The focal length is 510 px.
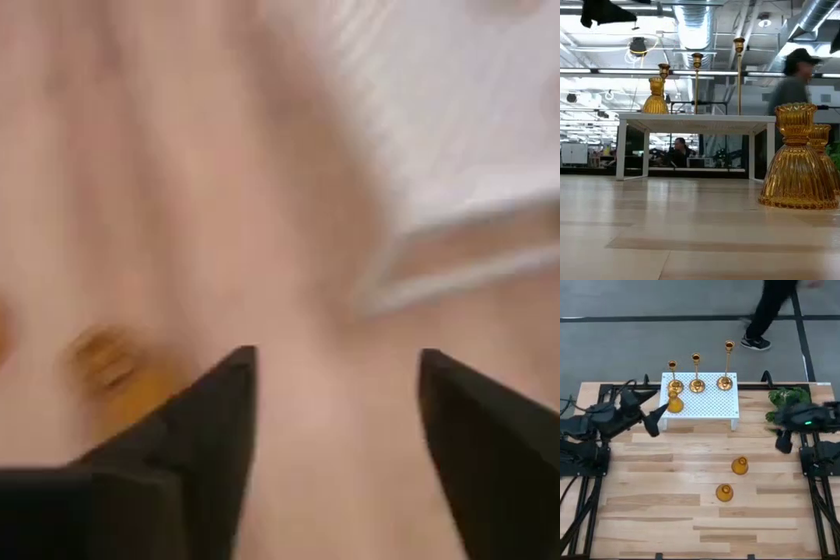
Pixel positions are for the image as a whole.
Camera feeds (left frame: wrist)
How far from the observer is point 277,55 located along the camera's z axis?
1.573 feet

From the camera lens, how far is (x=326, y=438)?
33.3 centimetres

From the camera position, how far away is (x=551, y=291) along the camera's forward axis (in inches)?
15.87

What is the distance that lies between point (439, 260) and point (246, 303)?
0.530ft

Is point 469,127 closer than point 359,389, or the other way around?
point 469,127

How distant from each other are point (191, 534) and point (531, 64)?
1.115 feet

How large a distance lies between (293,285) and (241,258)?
0.144 feet

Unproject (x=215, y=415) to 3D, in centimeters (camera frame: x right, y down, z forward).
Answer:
(-0.9, 1.9, 7.2)

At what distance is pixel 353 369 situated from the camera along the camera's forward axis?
13.95 inches

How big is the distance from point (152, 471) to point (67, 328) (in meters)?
0.319

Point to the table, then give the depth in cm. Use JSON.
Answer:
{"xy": [328, 420], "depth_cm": 33.7}

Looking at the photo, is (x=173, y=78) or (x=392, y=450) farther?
(x=173, y=78)

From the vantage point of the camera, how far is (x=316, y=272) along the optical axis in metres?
0.384

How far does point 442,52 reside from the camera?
0.304 m

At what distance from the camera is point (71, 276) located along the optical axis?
1.197 feet

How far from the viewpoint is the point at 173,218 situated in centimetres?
39.3

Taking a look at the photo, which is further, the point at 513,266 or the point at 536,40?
the point at 513,266

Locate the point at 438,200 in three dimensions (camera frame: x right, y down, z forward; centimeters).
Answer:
(8.2, -4.2, 26.0)
